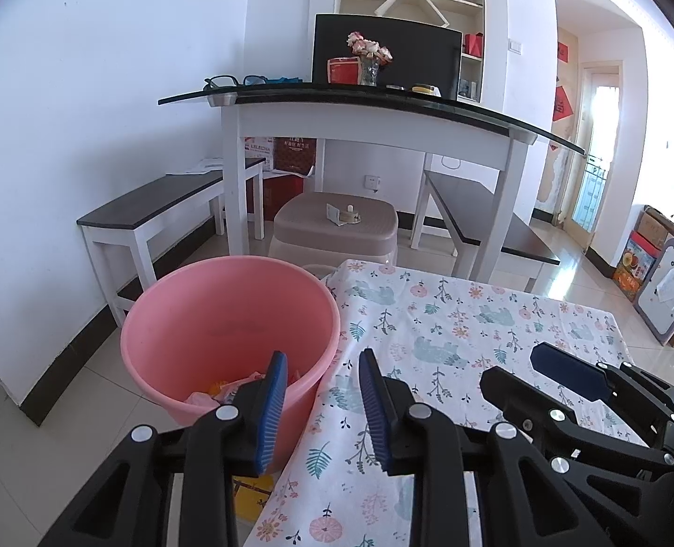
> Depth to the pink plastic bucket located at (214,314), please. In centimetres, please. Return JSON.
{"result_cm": 36.7}
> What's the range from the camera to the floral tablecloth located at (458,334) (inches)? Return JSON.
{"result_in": 12.7}
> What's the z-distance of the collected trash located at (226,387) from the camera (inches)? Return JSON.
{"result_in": 14.5}
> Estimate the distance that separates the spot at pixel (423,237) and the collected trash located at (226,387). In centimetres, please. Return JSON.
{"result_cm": 158.4}
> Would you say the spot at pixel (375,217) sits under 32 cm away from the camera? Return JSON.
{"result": false}
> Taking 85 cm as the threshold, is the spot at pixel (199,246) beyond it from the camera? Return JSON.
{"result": true}
